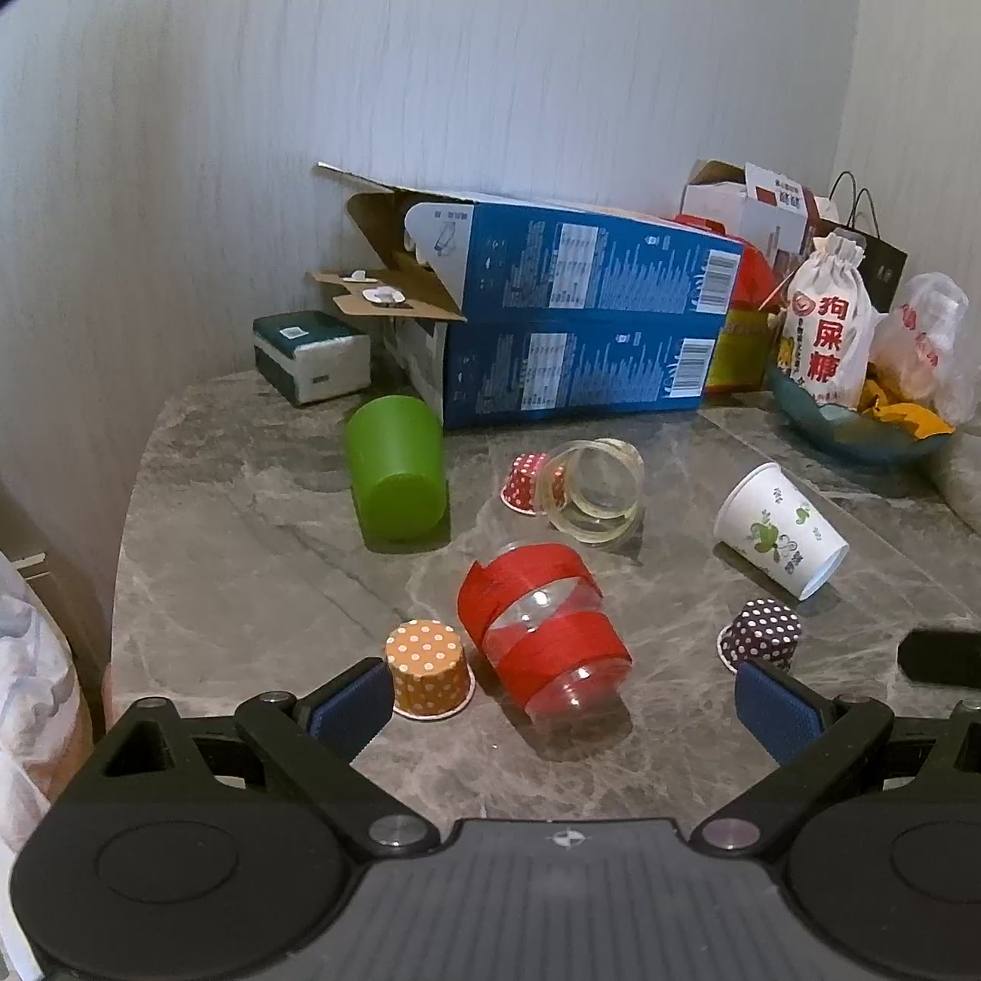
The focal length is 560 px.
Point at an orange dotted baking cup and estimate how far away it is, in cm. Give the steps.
Pixel: (435, 683)
Opposite edges: (422, 619), (438, 719)
Size in the image = √((438 − 422)² + (719 − 619)²) = 101 px
True size ≈ 4.9 cm
Depth = focal length × true size ÷ size in the image = 560 × 4.9 ÷ 101 = 27.2 cm
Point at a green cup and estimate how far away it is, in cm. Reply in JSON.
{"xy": [393, 438], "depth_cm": 34.7}
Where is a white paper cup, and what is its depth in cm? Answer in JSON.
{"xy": [766, 519], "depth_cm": 35.7}
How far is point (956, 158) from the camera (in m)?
0.634
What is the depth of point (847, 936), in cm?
3.9
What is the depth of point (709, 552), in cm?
40.2
